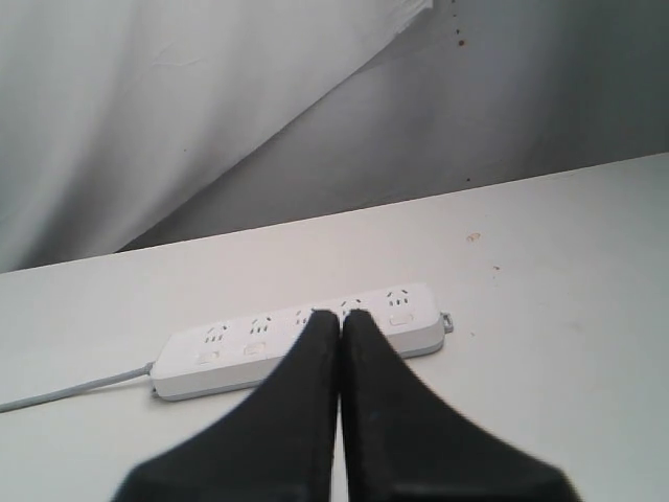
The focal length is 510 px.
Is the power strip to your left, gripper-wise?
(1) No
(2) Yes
2
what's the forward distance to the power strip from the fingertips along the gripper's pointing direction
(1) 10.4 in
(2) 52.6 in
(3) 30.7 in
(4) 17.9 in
1
